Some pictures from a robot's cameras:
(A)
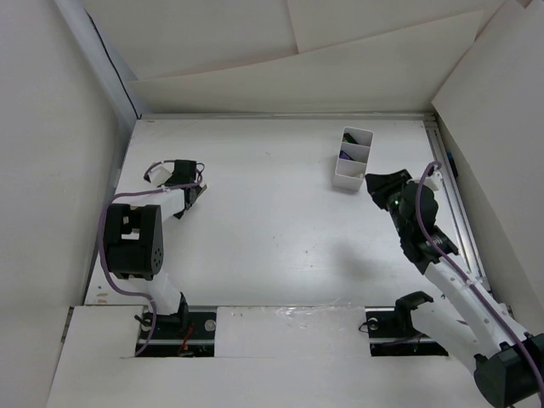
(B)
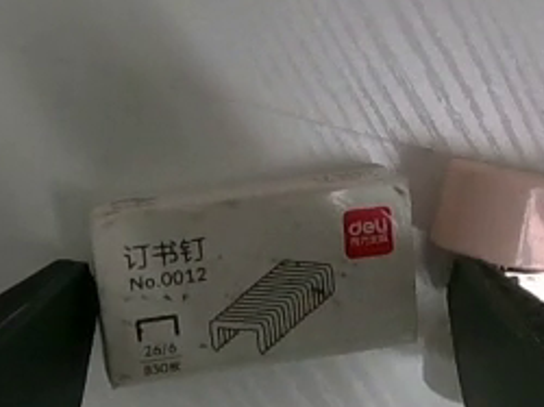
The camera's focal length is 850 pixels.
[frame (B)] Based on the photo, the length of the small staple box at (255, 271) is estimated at 5.4 centimeters.
